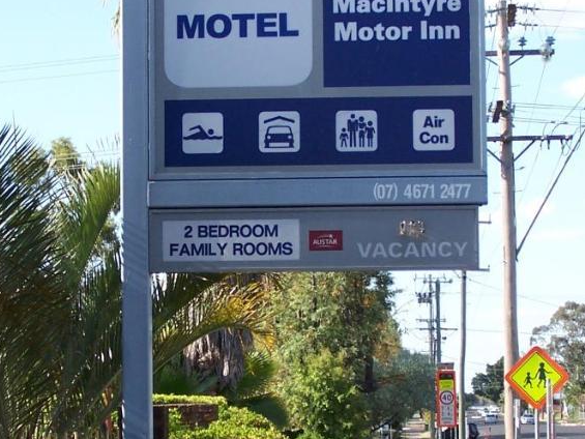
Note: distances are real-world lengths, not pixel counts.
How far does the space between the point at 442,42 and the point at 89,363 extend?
12.9 feet

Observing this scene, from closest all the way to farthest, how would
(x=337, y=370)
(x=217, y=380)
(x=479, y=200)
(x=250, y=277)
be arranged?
(x=479, y=200), (x=250, y=277), (x=217, y=380), (x=337, y=370)

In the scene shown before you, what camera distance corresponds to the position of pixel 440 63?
11785 mm

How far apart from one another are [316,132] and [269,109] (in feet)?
1.38

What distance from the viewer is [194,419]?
65.5 feet

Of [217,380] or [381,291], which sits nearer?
[217,380]

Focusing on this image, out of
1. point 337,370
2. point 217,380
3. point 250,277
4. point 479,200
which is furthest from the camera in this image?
point 337,370

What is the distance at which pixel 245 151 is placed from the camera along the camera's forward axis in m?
11.8

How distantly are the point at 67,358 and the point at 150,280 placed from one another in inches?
38.9

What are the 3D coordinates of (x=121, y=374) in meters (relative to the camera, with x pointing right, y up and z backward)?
(-1.40, -1.27, -11.98)

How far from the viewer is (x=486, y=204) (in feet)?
37.9

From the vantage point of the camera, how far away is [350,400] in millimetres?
41175

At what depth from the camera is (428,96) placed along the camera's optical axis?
11.8 meters

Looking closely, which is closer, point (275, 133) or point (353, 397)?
point (275, 133)

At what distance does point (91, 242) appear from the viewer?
476 inches

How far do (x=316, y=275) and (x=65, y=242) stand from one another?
31.2 m

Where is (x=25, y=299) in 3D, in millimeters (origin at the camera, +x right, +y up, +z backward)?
(-2128, -639, -11646)

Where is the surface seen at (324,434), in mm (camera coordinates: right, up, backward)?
(901, -6040, -41196)

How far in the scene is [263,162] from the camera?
38.7 feet

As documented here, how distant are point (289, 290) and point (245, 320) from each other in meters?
30.2

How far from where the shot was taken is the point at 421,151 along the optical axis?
11.7 metres

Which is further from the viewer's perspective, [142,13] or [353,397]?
[353,397]

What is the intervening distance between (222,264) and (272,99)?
138cm
